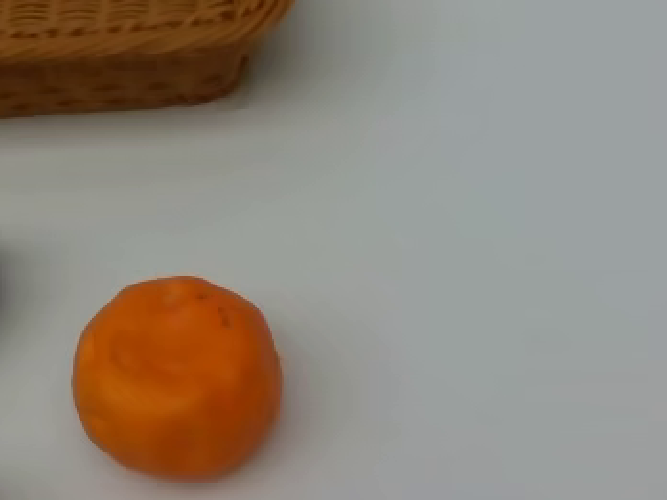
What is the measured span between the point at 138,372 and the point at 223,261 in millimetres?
116

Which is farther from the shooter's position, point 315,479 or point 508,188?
point 508,188

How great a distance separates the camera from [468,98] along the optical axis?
55.7cm

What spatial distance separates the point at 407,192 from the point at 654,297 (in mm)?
113

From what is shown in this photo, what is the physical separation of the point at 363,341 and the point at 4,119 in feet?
0.709

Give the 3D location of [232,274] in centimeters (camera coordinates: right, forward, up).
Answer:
(-4.2, 48.8, -1.0)

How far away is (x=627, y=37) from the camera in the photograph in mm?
583

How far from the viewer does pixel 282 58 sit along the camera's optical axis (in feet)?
1.906

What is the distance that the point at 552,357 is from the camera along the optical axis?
0.456 meters

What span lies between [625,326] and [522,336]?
41 mm

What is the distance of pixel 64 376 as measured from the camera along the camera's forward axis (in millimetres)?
457

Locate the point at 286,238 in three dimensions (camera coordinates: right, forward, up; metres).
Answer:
(-0.020, 0.501, 0.005)

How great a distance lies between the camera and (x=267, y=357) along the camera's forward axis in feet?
1.324

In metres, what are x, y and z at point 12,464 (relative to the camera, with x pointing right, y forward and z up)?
(-0.119, 0.431, -0.079)

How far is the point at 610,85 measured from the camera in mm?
560

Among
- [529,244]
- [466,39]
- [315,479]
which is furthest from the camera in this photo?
[466,39]

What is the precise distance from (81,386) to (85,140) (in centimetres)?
18.5

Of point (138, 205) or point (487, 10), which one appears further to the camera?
point (487, 10)

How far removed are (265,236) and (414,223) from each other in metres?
0.065

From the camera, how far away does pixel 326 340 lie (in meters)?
0.464

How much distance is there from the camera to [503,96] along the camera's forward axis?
1.827ft

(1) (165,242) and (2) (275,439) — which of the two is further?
(1) (165,242)

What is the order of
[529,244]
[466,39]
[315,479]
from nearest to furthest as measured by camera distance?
[315,479] < [529,244] < [466,39]
